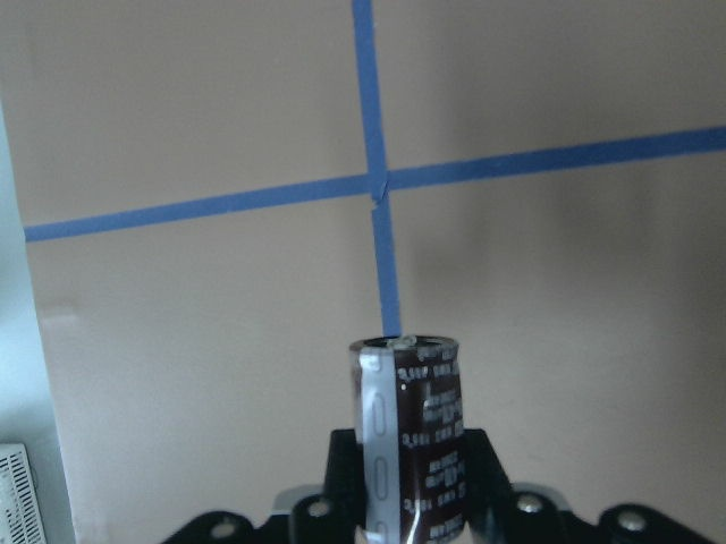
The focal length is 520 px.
Find the distance between the capacitor at (408, 443) and the camera. A rough figure will do.
13 cm
Distance from the spot at (490, 75) to the capacitor at (408, 443)? A rough figure will do.
17 cm
Say which is nearer to the lens: the spot at (490, 75) or the spot at (194, 247).
the spot at (490, 75)
For the spot at (132, 503) and the spot at (676, 266), which is farther from the camera?
the spot at (132, 503)
Based on this photo, what's the distance between the spot at (371, 237) and the spot at (194, 247)? A rough figure will do.
10 cm
which one closer to camera, the spot at (437, 447) or the spot at (371, 237)?
the spot at (437, 447)
